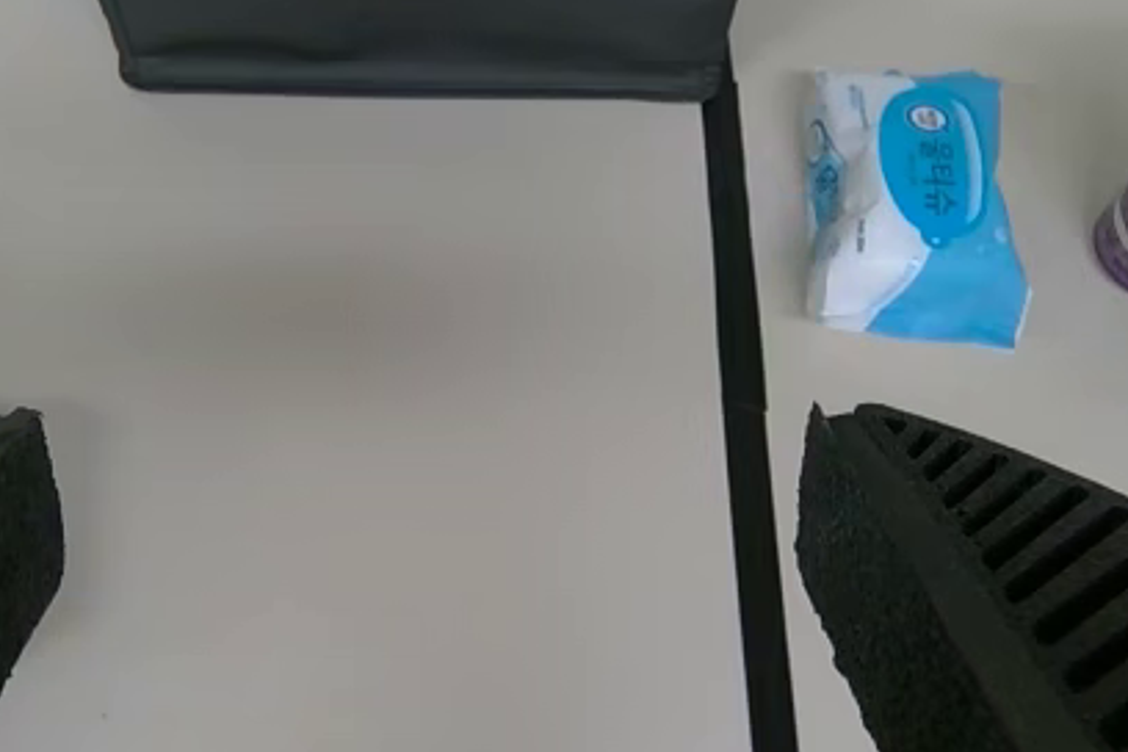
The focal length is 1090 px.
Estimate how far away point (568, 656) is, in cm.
42.8
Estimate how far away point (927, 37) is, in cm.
56.6
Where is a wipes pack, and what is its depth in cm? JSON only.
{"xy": [913, 252], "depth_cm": 44.8}
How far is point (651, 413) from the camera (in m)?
0.472
